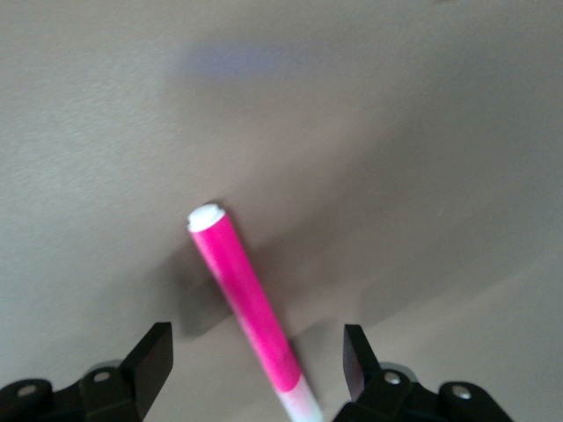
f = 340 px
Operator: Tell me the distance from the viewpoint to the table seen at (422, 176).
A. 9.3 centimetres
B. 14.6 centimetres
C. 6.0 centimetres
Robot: B
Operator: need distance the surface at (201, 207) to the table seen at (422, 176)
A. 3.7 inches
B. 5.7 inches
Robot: A
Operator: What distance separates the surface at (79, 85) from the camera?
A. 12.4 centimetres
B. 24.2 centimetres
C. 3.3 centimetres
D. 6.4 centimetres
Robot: A
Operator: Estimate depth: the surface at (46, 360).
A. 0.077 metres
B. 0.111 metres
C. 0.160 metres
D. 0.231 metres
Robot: C
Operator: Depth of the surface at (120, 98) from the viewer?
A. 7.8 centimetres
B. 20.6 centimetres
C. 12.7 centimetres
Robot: C
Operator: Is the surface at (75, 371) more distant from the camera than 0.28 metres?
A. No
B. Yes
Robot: A
